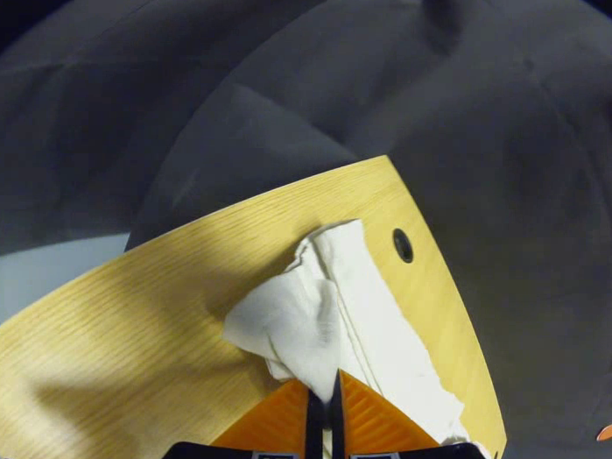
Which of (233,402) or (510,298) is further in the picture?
(510,298)

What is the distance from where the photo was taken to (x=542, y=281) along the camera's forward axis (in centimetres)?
34.6

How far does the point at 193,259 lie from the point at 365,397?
132mm

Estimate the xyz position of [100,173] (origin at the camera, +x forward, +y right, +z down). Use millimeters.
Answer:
(397, -369, -128)

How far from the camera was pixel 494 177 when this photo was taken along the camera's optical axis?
0.36m

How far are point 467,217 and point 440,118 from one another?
0.20 metres

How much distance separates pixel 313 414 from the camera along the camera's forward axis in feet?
0.27

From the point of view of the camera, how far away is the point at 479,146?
0.36 metres

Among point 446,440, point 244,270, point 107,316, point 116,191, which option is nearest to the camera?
point 107,316

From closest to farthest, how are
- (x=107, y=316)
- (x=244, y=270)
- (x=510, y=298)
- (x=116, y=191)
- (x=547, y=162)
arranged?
(x=107, y=316), (x=244, y=270), (x=547, y=162), (x=510, y=298), (x=116, y=191)

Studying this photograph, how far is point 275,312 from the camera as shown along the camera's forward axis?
6.15 inches

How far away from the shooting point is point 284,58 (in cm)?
31.1

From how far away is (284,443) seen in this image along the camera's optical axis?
0.206 feet

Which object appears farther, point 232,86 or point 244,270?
point 232,86

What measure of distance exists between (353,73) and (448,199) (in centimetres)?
28.4

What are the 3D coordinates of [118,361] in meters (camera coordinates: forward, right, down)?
(0.103, -0.097, 0.070)

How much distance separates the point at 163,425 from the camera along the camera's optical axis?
9.7 centimetres

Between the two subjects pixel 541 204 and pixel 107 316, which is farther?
pixel 541 204

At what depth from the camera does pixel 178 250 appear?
0.16m

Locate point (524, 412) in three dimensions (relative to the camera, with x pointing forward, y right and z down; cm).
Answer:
(40.3, 56.7, 51.6)

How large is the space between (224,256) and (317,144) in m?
0.34

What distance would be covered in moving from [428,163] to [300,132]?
0.733 ft

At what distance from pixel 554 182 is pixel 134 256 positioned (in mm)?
501
